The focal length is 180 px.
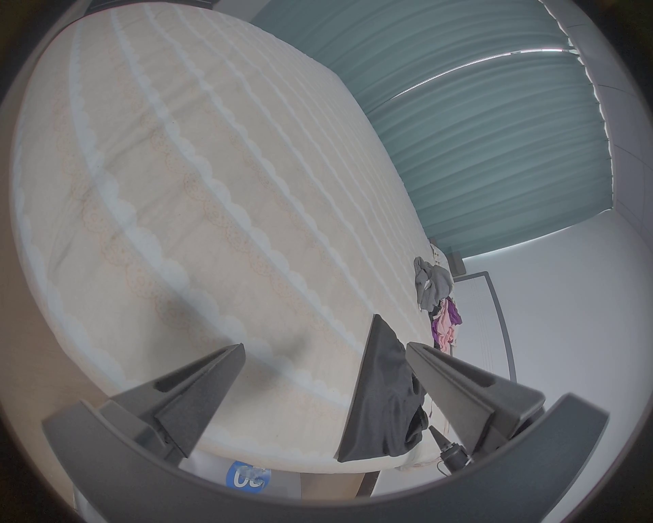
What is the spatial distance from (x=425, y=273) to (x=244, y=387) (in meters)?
0.68

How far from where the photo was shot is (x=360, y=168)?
1.439 ft

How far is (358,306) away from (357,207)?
0.20 meters

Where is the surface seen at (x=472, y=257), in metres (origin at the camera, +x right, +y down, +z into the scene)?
(1.563, -0.044, 1.536)

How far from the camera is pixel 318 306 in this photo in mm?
196

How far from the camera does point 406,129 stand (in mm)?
1137

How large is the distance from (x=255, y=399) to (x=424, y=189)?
1762 millimetres

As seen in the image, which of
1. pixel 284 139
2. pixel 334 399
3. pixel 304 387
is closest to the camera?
pixel 304 387

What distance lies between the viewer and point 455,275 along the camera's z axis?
1.50 metres

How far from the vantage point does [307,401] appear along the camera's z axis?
0.15m

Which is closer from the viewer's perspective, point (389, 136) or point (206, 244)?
point (206, 244)

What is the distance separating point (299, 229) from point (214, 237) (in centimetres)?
10.0

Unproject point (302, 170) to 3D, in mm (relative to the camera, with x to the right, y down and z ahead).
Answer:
(-34, -132, 236)

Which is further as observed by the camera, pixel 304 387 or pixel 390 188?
pixel 390 188

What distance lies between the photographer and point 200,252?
0.376 ft

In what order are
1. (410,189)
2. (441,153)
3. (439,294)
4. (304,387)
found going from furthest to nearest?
(410,189) → (441,153) → (439,294) → (304,387)

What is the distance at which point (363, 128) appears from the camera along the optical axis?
704mm

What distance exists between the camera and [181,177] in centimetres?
11.0

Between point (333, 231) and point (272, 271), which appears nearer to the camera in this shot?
point (272, 271)

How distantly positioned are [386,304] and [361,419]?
8.44 inches

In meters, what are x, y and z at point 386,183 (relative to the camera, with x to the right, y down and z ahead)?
(0.244, -0.313, 0.648)

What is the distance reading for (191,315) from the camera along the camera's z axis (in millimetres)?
99

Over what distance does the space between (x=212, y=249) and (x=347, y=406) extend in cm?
23.3
